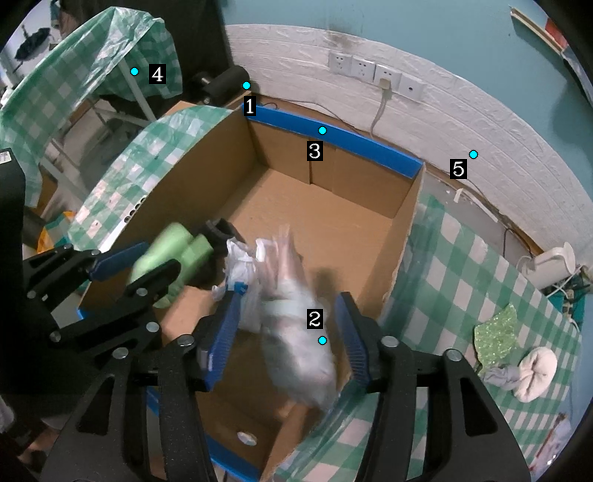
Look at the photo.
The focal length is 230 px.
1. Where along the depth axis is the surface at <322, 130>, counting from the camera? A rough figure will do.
Approximately 219 millimetres.
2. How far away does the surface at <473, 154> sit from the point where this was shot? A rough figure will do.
Approximately 541 millimetres.
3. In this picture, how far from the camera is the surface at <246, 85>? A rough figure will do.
Approximately 830 millimetres.
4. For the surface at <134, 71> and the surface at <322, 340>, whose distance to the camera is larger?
The surface at <134, 71>.
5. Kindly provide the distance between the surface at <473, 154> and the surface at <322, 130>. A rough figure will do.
Approximately 697 millimetres.
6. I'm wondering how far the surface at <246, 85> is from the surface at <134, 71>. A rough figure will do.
Approximately 537 millimetres.
